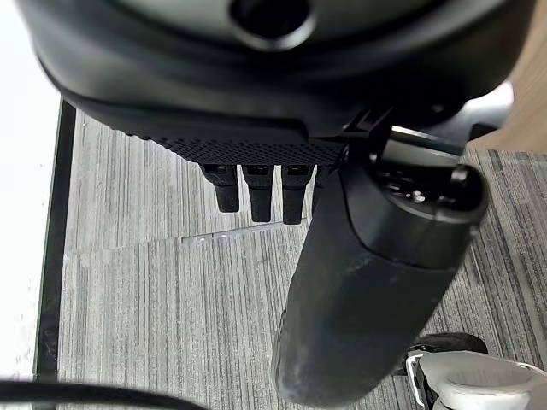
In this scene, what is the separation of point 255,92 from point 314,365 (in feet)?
0.26

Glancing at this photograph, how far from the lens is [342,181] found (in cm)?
6.1

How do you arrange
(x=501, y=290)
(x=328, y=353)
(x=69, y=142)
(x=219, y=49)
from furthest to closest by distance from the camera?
(x=69, y=142) > (x=501, y=290) > (x=328, y=353) > (x=219, y=49)

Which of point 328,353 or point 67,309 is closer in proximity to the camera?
point 328,353

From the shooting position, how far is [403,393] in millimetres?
439

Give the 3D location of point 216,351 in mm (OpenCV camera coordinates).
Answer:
(-135, 265, 500)

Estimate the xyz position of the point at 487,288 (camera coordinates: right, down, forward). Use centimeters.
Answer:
(35.2, 12.9, 45.1)

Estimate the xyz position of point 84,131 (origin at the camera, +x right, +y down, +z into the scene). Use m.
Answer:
(-0.547, -0.226, 0.697)

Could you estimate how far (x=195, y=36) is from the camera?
4.4 cm

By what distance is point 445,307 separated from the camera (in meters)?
0.45

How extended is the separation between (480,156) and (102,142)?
2.893ft

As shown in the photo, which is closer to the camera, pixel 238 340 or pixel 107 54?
pixel 107 54

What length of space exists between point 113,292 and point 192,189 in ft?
0.93

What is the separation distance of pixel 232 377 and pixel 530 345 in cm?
51.3

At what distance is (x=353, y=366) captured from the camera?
0.08m

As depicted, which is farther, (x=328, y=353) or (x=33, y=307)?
(x=33, y=307)

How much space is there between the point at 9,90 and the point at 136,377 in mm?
693

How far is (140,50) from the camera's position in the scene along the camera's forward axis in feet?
0.15

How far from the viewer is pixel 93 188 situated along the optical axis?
64.4cm

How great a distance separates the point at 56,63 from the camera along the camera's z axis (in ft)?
0.16

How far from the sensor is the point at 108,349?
538 millimetres

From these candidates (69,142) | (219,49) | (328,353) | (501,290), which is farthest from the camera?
(69,142)

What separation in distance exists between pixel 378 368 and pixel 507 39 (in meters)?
0.08
